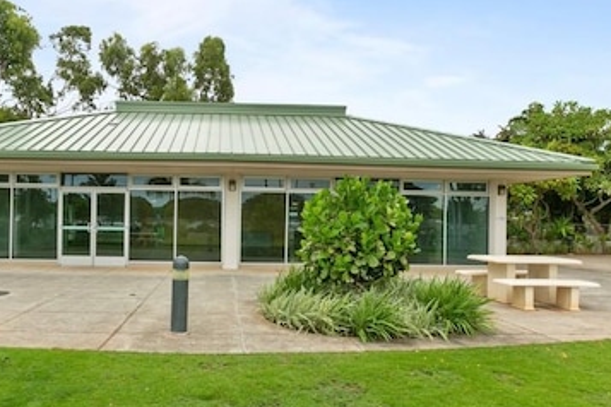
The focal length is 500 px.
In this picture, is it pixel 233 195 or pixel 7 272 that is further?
pixel 233 195

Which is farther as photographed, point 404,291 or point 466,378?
point 404,291

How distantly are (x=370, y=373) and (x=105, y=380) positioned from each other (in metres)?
2.73

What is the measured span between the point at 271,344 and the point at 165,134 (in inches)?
435

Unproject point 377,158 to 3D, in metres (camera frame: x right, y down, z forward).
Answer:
(1.95, -1.26, 14.63)

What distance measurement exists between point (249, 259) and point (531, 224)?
49.1 ft

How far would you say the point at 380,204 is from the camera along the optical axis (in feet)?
26.5

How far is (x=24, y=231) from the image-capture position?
49.0ft

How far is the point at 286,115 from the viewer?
1982cm

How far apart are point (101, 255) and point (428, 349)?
1175 cm

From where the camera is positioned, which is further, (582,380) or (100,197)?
(100,197)

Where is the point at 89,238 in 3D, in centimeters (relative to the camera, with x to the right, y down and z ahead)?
(-680, 110, 1511)

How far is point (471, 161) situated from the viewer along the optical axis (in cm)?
1497

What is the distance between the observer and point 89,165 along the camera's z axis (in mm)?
14496

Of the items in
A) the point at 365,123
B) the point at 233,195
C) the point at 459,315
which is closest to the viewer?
the point at 459,315

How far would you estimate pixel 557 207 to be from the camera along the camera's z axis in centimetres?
2596

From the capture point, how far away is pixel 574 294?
33.2ft

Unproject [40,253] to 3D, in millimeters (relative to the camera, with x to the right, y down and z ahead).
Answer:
(-8395, 1591, 14980)

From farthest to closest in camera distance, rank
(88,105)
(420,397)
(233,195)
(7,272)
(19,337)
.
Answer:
(88,105)
(233,195)
(7,272)
(19,337)
(420,397)

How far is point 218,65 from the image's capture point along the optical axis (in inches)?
1392

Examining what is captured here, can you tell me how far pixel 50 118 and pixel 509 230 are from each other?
20.3 metres

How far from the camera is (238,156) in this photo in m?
13.7

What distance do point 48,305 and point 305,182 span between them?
9098mm
